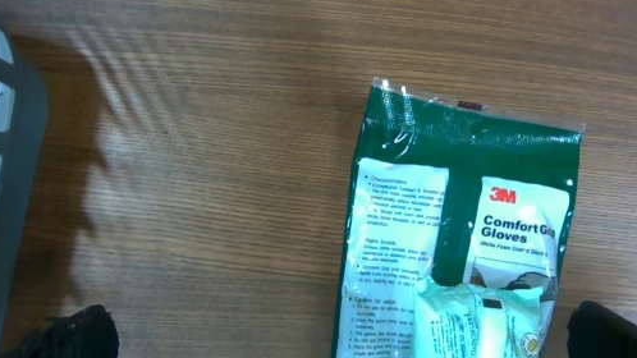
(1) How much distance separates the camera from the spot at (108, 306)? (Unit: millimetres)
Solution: 238 mm
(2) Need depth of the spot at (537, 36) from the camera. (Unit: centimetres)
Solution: 25.4 cm
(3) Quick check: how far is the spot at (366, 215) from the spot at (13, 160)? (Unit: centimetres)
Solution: 18.8 cm
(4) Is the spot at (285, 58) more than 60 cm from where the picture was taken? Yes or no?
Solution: no
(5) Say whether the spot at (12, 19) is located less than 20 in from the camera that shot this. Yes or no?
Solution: yes
